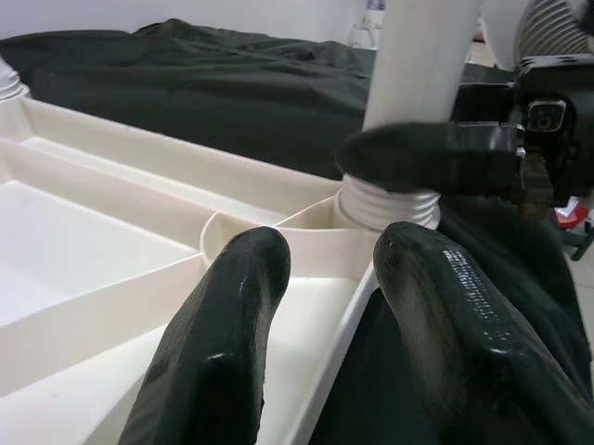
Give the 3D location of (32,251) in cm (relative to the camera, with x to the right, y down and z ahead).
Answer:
(-14.0, 1.6, 20.0)

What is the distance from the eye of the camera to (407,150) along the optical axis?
15.6 centimetres

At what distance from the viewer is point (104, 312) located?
0.157m

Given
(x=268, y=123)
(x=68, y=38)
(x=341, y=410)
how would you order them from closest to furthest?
(x=341, y=410)
(x=268, y=123)
(x=68, y=38)

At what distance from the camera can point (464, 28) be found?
149mm

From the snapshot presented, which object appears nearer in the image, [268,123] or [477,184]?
[477,184]

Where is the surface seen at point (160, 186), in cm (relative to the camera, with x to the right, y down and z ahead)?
(-9.2, -2.3, 25.2)

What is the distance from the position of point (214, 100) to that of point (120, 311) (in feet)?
0.792

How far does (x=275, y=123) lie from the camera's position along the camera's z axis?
322mm

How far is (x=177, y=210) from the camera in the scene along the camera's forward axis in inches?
8.27

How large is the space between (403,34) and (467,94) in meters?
0.053

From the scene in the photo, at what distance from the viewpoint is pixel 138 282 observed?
0.163m

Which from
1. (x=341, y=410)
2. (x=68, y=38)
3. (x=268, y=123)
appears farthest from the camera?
(x=68, y=38)

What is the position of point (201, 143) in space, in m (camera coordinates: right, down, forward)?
(-0.075, -0.060, 0.293)

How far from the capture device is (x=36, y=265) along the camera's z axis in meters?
0.192

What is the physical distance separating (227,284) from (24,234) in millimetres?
199

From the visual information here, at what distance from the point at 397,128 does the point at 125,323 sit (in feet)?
0.465

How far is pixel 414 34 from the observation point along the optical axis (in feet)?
0.497

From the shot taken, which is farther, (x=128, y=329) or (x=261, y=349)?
(x=128, y=329)

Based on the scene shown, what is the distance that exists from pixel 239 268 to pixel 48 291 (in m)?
0.150

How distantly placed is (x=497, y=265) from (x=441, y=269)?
0.169m

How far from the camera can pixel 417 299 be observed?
0.239 feet

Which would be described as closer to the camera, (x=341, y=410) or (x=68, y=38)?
(x=341, y=410)
